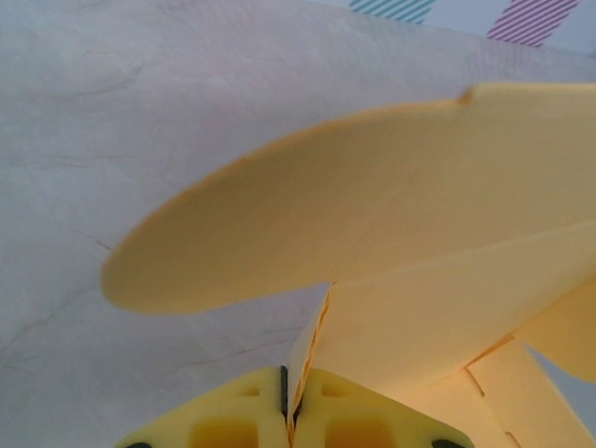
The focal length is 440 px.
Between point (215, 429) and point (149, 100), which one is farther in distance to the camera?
point (149, 100)

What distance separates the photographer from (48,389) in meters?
0.18

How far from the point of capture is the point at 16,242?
0.21 meters

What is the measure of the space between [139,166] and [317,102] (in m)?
0.15

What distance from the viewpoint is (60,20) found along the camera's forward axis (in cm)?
29.3

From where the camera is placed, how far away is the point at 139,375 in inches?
7.65

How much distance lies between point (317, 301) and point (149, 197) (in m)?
0.11

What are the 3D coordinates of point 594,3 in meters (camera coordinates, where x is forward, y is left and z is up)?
(0.495, -0.329, 0.244)

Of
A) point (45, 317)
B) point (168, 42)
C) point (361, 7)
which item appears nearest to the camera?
point (45, 317)

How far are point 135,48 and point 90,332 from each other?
20.2 centimetres

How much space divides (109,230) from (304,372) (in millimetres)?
177

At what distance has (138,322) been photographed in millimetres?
207

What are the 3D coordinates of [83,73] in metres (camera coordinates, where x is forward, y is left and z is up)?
(0.276, 0.137, 0.096)

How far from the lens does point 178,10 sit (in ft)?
1.12

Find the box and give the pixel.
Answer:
(416, 194)

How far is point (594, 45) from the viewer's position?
550 mm

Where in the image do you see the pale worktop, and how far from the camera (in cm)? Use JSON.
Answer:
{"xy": [35, 160], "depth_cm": 23.3}

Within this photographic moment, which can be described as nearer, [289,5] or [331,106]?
[331,106]

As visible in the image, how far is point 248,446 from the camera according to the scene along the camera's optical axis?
69mm
